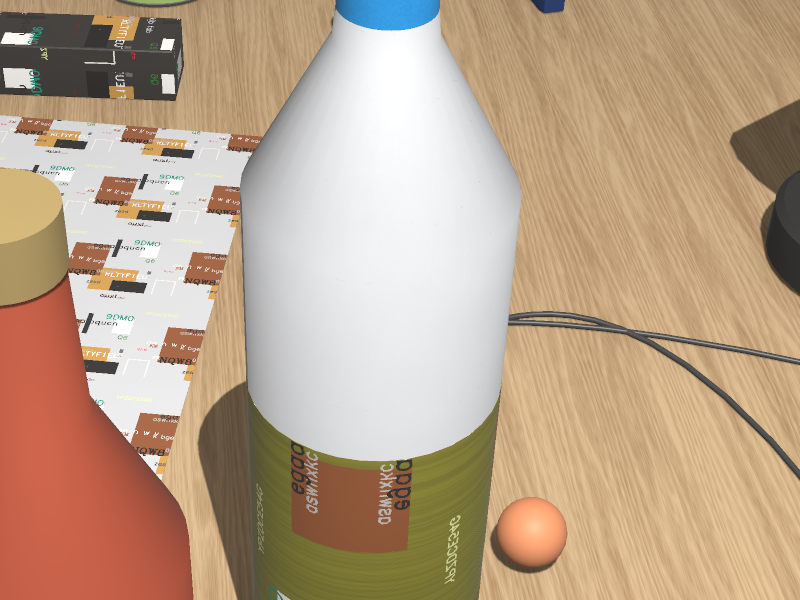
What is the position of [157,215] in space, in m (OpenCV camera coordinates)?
(-0.136, -0.047, 0.853)

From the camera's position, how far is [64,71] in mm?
934

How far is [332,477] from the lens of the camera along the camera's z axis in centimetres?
49.8

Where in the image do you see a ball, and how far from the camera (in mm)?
[531,532], 642 mm

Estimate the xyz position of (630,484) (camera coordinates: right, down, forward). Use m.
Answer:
(0.107, 0.085, 0.703)

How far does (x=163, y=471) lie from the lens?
2.291ft

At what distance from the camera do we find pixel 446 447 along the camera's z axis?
1.630 ft

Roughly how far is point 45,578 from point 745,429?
0.44 m

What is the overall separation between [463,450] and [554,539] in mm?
156

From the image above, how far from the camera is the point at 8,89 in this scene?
0.94 m

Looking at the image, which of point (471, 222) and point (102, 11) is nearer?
point (471, 222)

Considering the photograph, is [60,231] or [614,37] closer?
[60,231]

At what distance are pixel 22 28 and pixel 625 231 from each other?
0.39 metres

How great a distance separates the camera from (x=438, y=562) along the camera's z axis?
1.746 ft

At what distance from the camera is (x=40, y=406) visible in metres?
0.36

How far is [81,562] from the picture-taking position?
0.38 metres

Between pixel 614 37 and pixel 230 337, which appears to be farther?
pixel 614 37

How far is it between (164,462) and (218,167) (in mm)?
243
